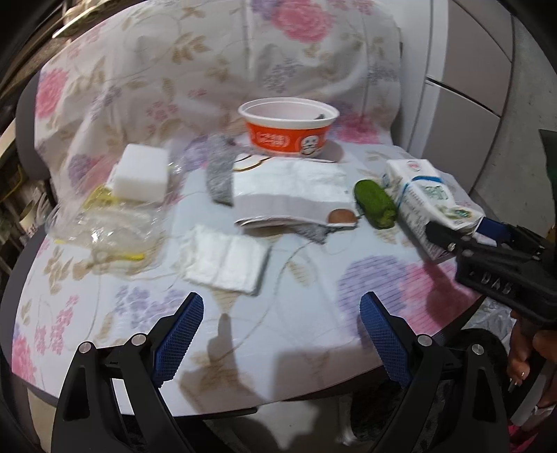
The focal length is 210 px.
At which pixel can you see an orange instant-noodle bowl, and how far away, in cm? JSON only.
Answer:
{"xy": [289, 127], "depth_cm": 24.0}

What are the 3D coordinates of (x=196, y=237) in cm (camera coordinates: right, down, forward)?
(-6.8, 0.0, 16.6)

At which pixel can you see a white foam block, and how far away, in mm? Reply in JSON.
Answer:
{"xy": [141, 173], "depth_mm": 203}

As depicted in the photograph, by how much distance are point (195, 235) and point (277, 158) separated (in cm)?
12.9

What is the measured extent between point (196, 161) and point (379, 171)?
280mm

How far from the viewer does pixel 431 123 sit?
1.212 feet

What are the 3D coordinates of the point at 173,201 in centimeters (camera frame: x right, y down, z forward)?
(-12.6, -4.2, 22.8)

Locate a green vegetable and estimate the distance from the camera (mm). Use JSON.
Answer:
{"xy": [376, 204], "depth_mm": 195}

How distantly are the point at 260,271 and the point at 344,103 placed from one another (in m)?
0.356

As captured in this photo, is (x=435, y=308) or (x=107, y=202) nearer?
(x=435, y=308)

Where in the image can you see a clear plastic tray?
[101,227]

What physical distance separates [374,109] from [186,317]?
457 millimetres

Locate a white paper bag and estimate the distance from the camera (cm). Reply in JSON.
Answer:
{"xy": [292, 195], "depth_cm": 19.7}

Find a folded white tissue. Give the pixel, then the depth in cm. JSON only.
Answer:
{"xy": [226, 261], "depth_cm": 15.7}

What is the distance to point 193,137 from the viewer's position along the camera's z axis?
1.039 feet

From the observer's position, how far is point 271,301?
15.2 cm

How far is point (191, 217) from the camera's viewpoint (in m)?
0.208

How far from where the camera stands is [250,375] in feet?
0.390

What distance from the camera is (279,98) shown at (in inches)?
12.42

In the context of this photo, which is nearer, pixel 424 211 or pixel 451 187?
pixel 424 211

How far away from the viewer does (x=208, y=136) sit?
1.069 ft

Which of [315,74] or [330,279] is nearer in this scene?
[330,279]

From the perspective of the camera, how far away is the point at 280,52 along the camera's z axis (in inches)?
9.97
